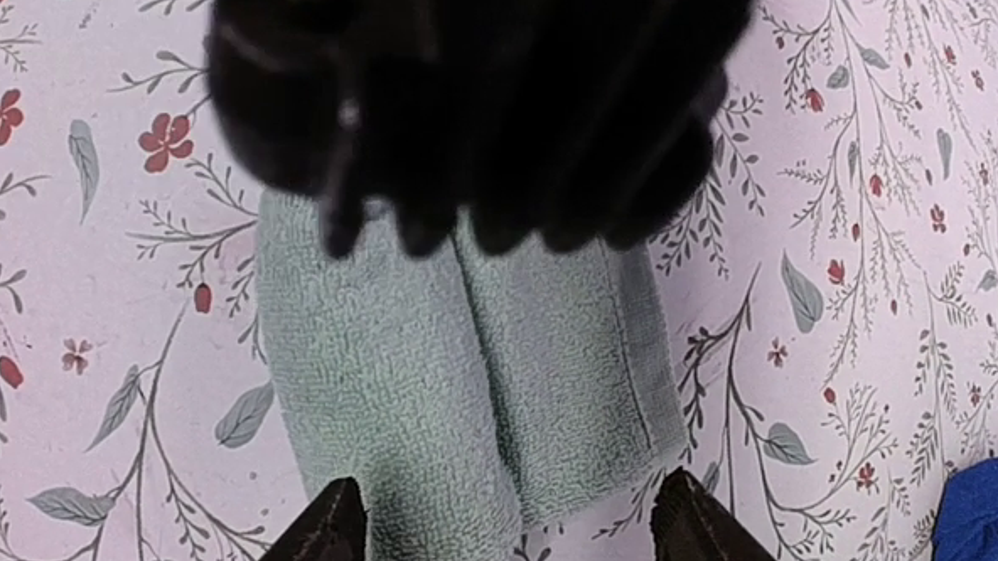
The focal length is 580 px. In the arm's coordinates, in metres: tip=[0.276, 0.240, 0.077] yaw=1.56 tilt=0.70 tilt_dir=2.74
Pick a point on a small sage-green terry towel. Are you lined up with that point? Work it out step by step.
Small sage-green terry towel: pixel (555, 390)
Where the gripper would land, going straight down: (486, 482)
Offset right in the image ≈ 0.030 m
Offset up in the image ≈ 0.014 m
Image right, in the arm's axes = (cos(yaw), sin(yaw)) = (cos(1.56), sin(1.56)) = (0.011, 1.000)
Image up, in the arm's axes = (-sin(yaw), cos(yaw)) = (-1.000, 0.011)
Move = offset right × image right + offset up × image up = 0.030 × (0.011, 1.000) + 0.014 × (-1.000, 0.011) = (-0.014, 0.030) m
New position = tip + move = (0.276, 0.240) + (-0.014, 0.030) = (0.262, 0.270) m
Length of the move = √((-0.014)² + 0.030²) = 0.033 m
Lined up (within 0.02 m)? 0.033 ≥ 0.02, so no
